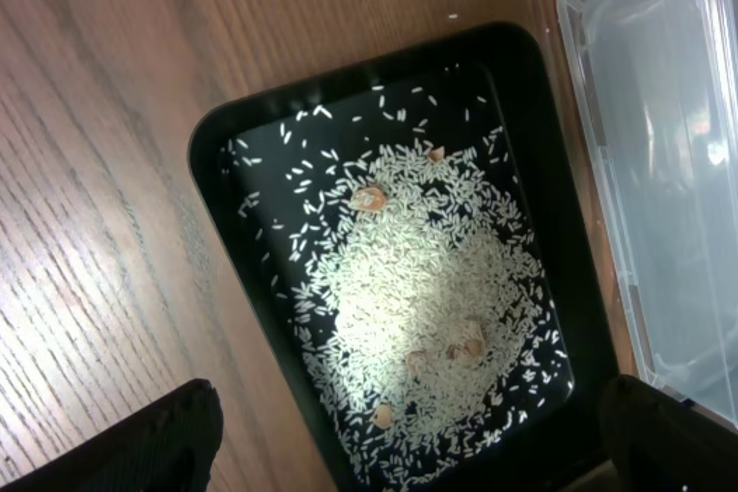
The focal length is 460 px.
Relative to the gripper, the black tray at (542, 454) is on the right.
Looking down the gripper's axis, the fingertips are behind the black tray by 15.1 cm.
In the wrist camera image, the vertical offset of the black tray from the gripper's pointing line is 20.6 cm down.
